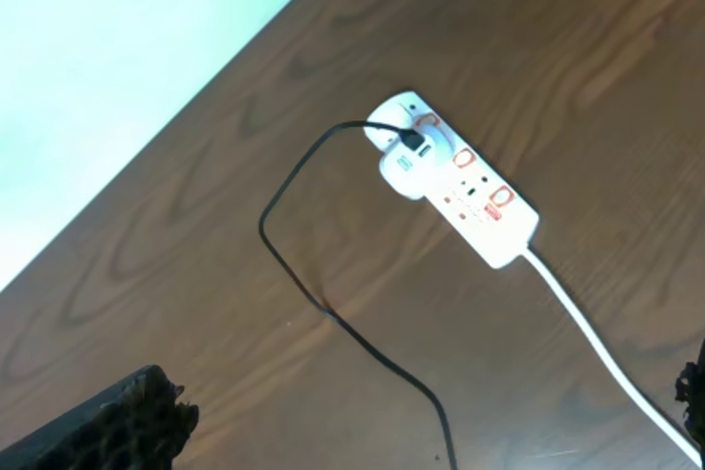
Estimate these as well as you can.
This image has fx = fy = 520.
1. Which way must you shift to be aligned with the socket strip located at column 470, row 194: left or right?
right
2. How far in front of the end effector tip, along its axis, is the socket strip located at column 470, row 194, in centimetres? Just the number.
38.2
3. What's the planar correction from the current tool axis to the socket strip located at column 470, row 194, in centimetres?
4.8 right, 12.1 down
